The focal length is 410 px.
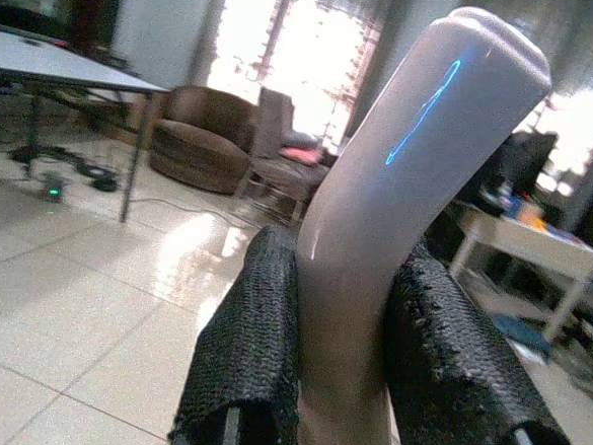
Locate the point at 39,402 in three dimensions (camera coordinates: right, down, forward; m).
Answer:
(-0.582, 0.408, 0.934)

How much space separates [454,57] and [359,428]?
72 mm

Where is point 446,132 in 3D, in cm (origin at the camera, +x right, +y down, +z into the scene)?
(2.6, -1.6, 7.0)

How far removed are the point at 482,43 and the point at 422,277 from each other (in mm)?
42

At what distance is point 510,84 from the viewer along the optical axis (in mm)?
68

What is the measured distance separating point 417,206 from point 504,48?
2.9cm

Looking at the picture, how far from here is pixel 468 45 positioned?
0.068m

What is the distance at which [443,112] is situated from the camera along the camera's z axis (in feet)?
0.228

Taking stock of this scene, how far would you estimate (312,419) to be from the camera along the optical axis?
0.274 ft

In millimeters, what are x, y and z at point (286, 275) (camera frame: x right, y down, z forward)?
(-2, 10, 79)

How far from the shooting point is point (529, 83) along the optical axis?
0.068 m

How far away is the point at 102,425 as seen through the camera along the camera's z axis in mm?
939

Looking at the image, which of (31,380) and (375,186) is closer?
(375,186)

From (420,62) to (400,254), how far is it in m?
0.035

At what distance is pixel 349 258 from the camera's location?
0.244ft

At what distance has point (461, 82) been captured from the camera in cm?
6.8

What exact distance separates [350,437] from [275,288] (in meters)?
0.036

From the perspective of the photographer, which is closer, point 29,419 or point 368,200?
point 368,200

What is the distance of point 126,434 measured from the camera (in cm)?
93.9

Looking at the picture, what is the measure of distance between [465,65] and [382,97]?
0.016 m
